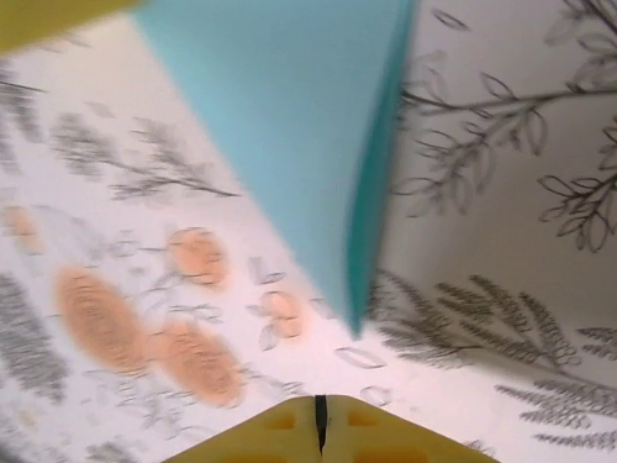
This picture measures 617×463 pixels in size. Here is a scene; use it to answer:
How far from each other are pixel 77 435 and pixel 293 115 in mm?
181

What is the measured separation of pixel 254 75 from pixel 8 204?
0.355 ft

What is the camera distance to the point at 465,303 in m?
0.097

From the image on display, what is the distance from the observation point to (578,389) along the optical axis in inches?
3.67

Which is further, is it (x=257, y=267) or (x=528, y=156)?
(x=257, y=267)

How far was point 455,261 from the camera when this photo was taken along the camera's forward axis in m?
0.094

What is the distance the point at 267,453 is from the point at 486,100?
6.6 centimetres

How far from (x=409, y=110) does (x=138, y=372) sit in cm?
12.7

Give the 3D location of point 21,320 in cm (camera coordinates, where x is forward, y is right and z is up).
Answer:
(18.5, -11.1, -3.4)

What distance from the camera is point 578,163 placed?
7.8cm

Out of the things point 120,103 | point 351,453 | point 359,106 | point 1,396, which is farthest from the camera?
point 1,396

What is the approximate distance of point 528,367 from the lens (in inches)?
3.79

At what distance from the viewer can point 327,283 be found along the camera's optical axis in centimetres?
11.1

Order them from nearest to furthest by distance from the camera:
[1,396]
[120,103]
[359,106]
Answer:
[359,106] < [120,103] < [1,396]

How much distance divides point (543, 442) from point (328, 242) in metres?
0.063

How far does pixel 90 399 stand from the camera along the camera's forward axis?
7.29 inches

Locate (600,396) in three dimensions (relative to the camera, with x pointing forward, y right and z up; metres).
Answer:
(0.092, 0.057, -0.032)

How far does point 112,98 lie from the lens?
0.388 ft

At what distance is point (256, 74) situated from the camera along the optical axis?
0.321ft

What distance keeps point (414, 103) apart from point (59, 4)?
6.2cm

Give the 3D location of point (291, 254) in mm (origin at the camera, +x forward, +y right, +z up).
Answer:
(112, -4, -5)

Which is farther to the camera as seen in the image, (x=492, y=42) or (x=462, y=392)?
(x=462, y=392)
